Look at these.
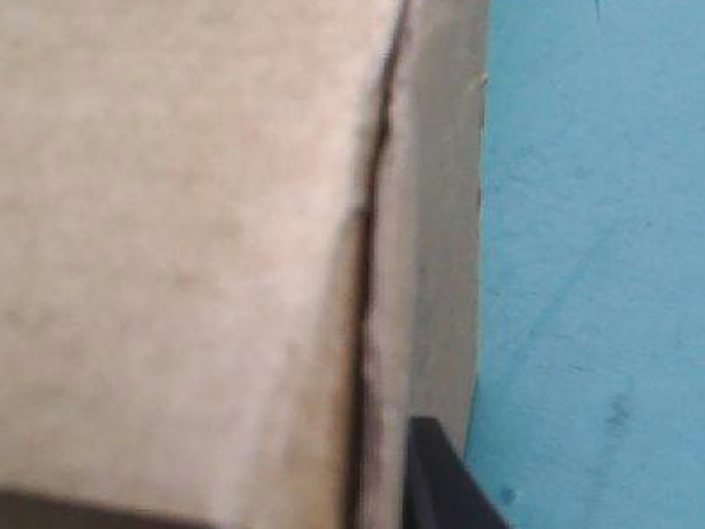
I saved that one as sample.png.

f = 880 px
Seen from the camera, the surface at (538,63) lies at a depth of 29.6 centimeters.
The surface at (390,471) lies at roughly 10.2 centimeters from the camera.
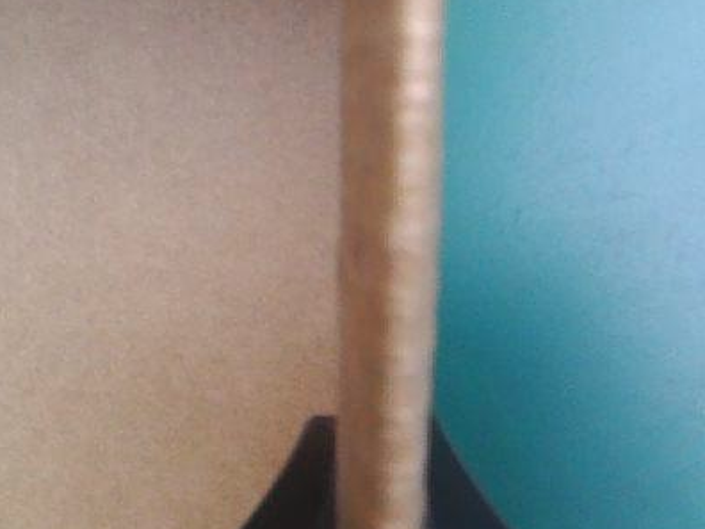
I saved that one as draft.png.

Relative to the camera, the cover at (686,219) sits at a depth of 30.7 centimeters.
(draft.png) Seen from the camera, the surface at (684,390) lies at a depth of 29.9 centimeters.
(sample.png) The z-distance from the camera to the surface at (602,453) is 24.3 centimeters.
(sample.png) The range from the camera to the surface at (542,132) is 28.5 centimeters.
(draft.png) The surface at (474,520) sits 9.1 centimeters from the camera.
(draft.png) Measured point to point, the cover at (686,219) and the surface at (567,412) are 7.9 centimeters apart.
